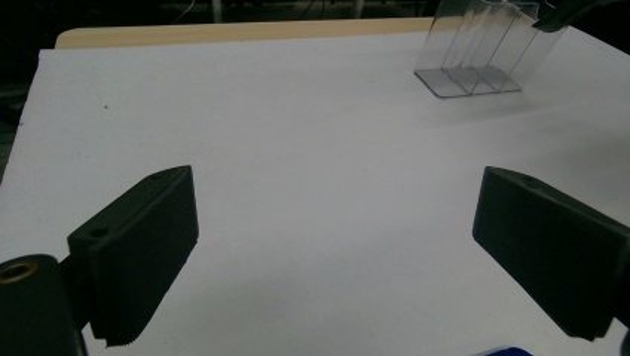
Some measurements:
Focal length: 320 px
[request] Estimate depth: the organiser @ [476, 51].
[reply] 35.0cm
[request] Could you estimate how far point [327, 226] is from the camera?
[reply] 22.4cm
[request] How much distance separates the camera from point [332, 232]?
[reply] 22.1cm
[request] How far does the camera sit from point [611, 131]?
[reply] 35.9cm
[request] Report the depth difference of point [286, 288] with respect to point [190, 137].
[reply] -7.5cm
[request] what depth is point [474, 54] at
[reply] 35.2cm
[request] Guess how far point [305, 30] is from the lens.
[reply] 46.2cm
